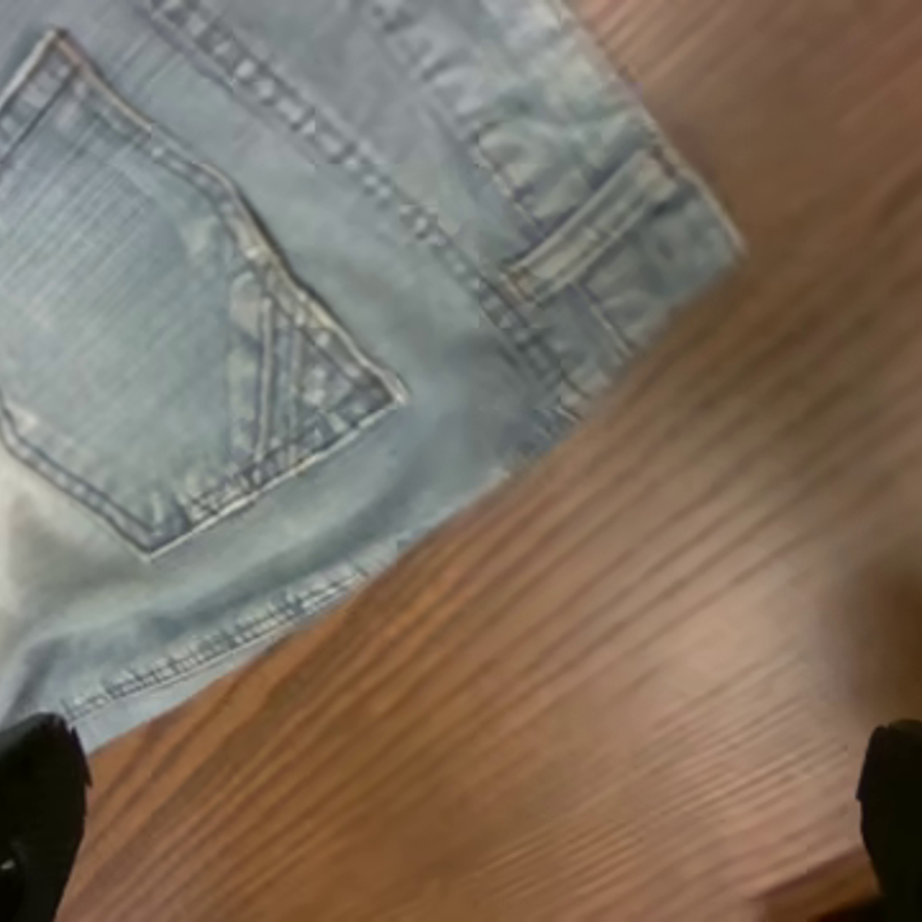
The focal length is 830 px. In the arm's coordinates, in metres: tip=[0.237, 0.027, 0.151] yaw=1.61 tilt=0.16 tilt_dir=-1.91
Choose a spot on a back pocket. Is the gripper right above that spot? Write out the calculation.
Back pocket: at (134, 323)
Where the gripper would land: (553, 397)
Gap right in the image: about -0.129 m
Gap up in the image: about 0.013 m
Image right, in the arm's axes = (cos(yaw), sin(yaw)) = (cos(1.61), sin(1.61)) = (-0.039, 0.999)
Image up, in the arm's axes = (-sin(yaw), cos(yaw)) = (-0.999, -0.039)
Move = gap right * image right + gap up * image up = -0.129 * (-0.039, 0.999) + 0.013 * (-0.999, -0.039) = (-0.008, -0.129) m
Goal = tip + move = (0.237, 0.027) + (-0.008, -0.129) = (0.229, -0.102) m
Length of the move = sqrt((-0.008)^2 + (-0.129)^2) = 0.129 m
Lined up (within 0.02 m)? 0.129 >= 0.02, so no
